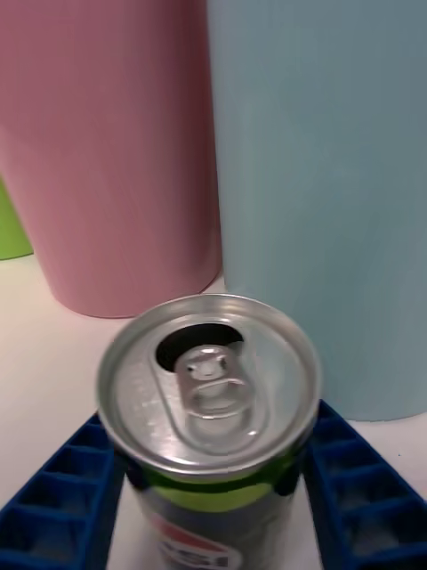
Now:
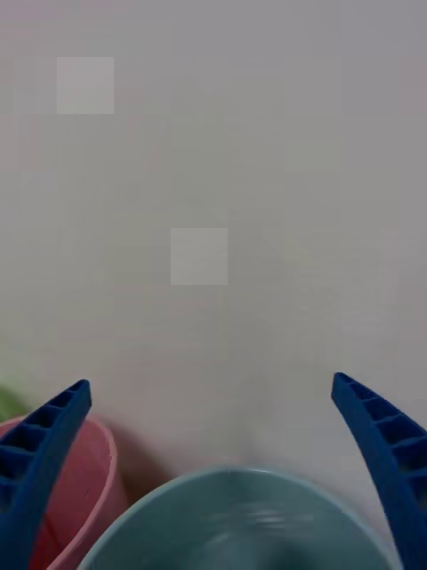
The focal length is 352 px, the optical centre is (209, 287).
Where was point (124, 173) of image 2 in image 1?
out of view
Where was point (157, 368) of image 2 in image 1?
out of view
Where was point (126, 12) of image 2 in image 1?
out of view
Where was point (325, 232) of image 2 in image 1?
out of view
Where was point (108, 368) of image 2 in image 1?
out of view
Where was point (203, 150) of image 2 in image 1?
out of view
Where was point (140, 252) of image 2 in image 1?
out of view
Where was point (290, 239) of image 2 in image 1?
out of view
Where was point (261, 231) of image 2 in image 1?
out of view
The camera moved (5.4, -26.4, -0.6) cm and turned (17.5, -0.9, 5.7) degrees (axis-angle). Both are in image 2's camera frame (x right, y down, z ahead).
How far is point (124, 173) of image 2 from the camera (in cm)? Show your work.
Same point in image 1: out of view, so can't triangulate
Depth by eye ≈ 21.5 cm
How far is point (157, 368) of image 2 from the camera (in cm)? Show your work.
Same point in image 1: out of view, so can't triangulate
Depth by eye ≈ 26.0 cm
